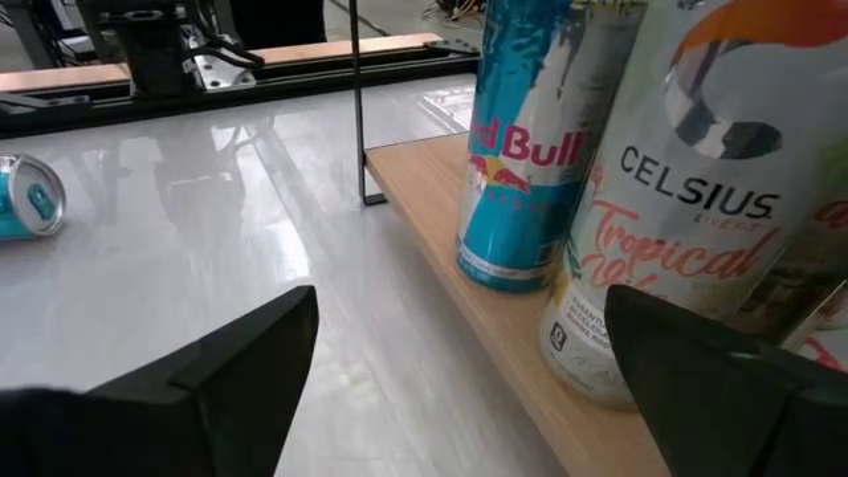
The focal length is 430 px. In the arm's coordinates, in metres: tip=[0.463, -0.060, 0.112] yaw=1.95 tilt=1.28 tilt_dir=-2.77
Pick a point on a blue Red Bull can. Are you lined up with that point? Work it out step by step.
Blue Red Bull can: pixel (537, 146)
Spot straight below the gripper: below the image
Offset right in the image ~ 0.031 m
Offset up in the image ~ 0.067 m
Image right, in the arm's axes = (cos(yaw), sin(yaw)) = (cos(1.95), sin(1.95)) = (-0.370, 0.929)
Image up, in the arm's axes = (-sin(yaw), cos(yaw)) = (-0.929, -0.370)
Move = offset right * image right + offset up * image up = 0.031 * (-0.370, 0.929) + 0.067 * (-0.929, -0.370) = (-0.074, 0.004) m
Goal = tip + move = (0.463, -0.060) + (-0.074, 0.004) = (0.389, -0.056) m
Length of the move = sqrt((-0.074)**2 + 0.004**2) = 0.074 m
Lined up (within 0.02 m)? 0.074 >= 0.02, so no
